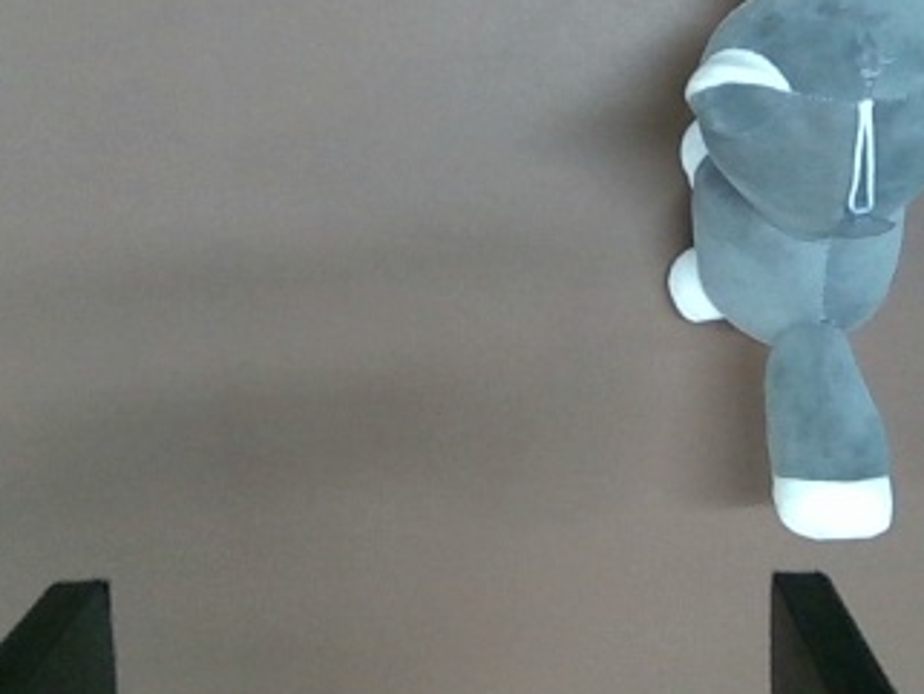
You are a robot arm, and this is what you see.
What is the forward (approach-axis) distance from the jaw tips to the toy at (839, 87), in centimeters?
28.8 cm
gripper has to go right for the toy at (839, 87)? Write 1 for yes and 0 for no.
1
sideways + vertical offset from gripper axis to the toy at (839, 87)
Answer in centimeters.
right 14.2 cm; up 6.6 cm
